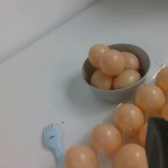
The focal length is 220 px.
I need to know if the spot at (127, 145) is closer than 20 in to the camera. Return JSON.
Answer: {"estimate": true}
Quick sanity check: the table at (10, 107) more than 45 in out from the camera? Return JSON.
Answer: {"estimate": false}
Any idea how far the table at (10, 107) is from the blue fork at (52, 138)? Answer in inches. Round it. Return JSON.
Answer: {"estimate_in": 6}
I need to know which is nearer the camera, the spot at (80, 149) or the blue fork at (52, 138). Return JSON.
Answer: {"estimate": "spot at (80, 149)"}
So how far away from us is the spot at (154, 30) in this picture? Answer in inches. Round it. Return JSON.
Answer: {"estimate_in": 21}
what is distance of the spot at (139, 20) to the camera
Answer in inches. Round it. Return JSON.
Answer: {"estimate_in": 23}
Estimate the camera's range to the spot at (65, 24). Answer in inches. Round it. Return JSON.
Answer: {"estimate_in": 27}
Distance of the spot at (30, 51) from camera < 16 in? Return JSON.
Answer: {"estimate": false}
